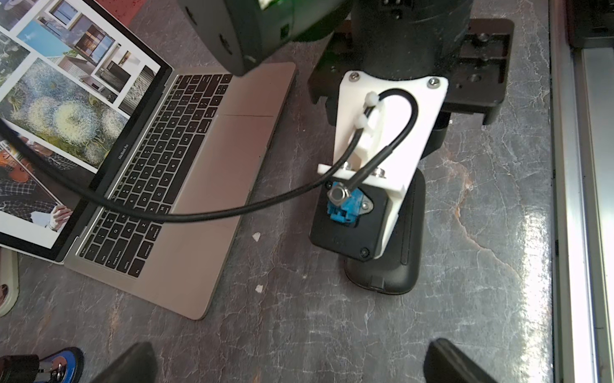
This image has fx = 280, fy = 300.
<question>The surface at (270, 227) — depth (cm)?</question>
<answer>28.1 cm from the camera.</answer>
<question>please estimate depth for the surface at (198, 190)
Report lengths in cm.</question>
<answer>It's 31.6 cm away.</answer>
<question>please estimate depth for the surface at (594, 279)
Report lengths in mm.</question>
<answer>202 mm from the camera.</answer>
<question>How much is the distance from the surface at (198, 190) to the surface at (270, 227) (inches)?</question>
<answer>It comes to 4.0 in.</answer>
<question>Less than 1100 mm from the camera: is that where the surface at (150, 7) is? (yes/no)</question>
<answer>Yes.</answer>
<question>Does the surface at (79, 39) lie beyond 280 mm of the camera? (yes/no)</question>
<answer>Yes.</answer>
